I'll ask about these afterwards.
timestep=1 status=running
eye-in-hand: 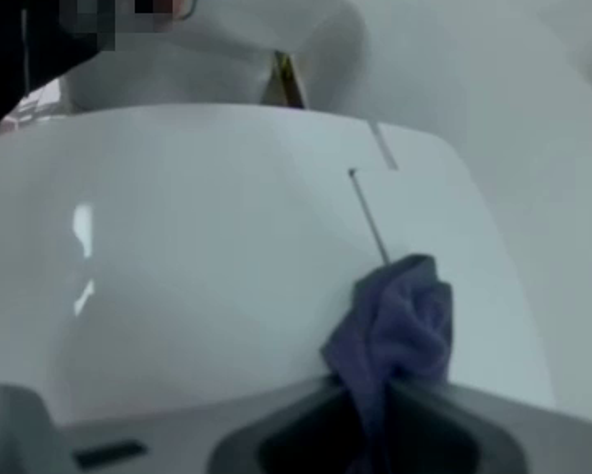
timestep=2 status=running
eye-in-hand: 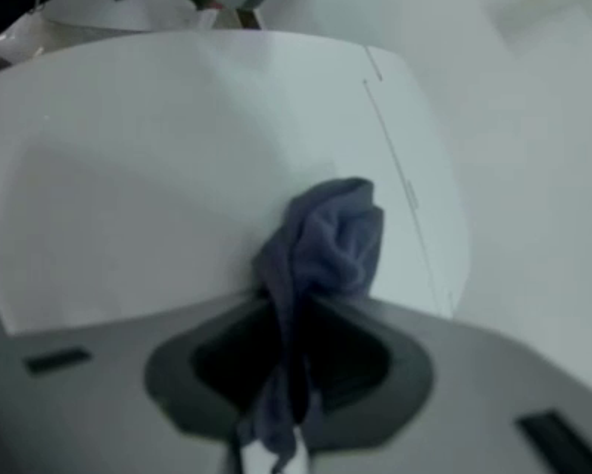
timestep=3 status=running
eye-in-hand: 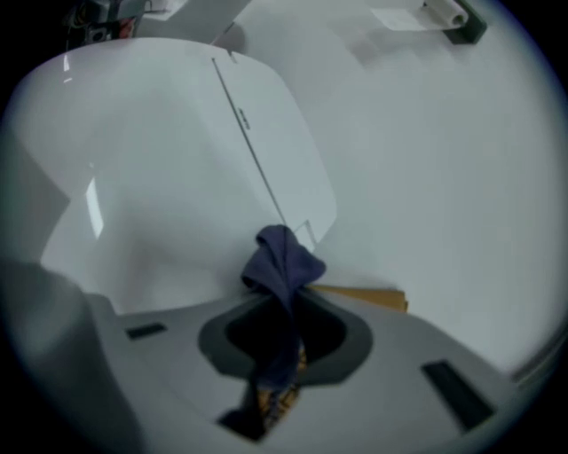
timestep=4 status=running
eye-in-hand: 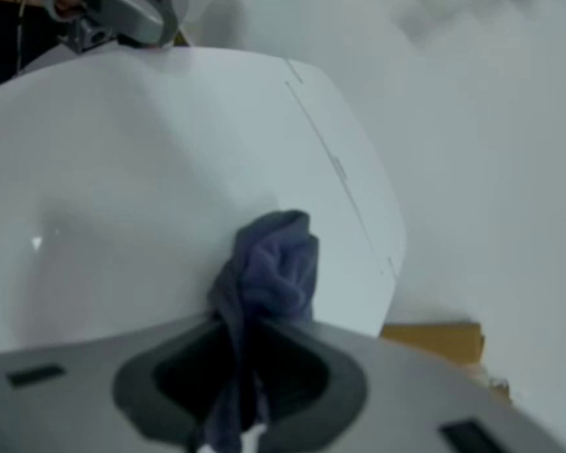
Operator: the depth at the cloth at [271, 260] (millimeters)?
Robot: approximately 115 millimeters
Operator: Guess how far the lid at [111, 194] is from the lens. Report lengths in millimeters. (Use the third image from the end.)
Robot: approximately 74 millimeters
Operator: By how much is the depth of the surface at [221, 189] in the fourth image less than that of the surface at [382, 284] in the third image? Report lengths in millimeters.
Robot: 302 millimeters
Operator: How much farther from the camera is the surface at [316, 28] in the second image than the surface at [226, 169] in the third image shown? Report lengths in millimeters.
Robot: 338 millimeters
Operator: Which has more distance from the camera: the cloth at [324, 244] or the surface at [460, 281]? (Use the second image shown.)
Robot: the surface at [460, 281]
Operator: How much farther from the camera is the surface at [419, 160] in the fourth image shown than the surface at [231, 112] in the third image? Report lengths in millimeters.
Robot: 311 millimeters
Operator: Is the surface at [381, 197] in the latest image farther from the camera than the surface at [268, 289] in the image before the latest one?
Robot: yes
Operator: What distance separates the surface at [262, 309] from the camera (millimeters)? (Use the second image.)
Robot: approximately 102 millimeters
